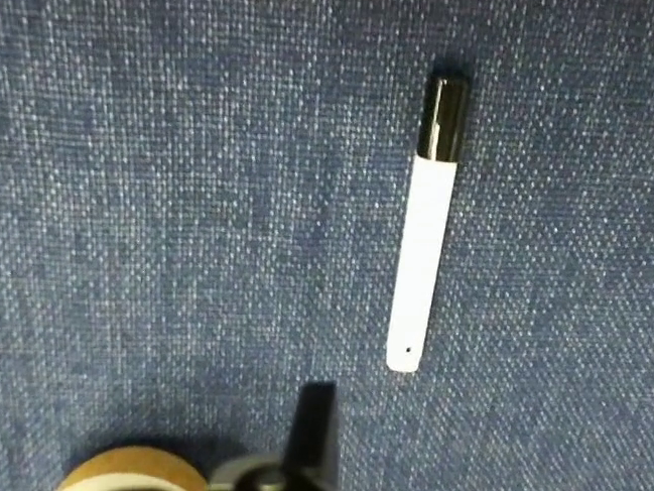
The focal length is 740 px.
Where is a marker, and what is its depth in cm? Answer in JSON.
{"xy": [449, 85], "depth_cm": 30.0}
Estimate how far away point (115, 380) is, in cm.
35.8
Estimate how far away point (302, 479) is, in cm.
11.8
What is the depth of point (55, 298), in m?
0.335
